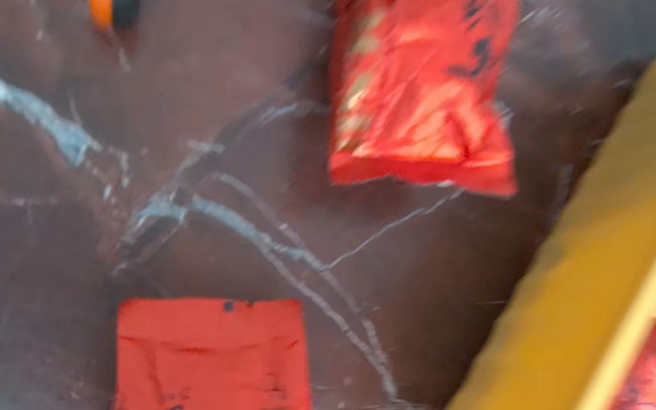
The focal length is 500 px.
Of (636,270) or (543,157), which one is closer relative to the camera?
(636,270)

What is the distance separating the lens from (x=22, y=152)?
0.141 metres

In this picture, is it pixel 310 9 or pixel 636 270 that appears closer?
pixel 636 270

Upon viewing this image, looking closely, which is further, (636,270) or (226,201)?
(226,201)

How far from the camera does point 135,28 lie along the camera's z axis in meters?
0.158

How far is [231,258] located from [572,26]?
160 mm

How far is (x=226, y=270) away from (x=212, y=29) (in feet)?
0.235

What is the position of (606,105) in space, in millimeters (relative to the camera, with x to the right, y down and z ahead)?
(109, -34, 223)

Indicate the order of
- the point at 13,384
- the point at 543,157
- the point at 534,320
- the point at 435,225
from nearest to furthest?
the point at 13,384
the point at 534,320
the point at 435,225
the point at 543,157

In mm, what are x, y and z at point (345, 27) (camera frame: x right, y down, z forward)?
(4, -49, 166)

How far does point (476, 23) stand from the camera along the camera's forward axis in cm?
15.7

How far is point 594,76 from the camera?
22.2 cm

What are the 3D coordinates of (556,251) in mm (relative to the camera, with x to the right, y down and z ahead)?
(77, 17, 182)

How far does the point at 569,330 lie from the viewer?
0.144 meters

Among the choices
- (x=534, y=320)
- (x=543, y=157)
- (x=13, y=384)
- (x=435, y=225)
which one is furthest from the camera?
(x=543, y=157)

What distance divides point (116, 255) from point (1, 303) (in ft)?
0.113

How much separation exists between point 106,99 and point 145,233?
39mm

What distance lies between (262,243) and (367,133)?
4.6 cm

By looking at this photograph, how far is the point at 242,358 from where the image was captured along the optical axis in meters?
0.140

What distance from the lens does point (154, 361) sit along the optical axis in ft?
0.425

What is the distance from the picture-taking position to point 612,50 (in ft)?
0.745

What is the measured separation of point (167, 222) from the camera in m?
0.154

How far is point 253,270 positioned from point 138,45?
7.4 centimetres
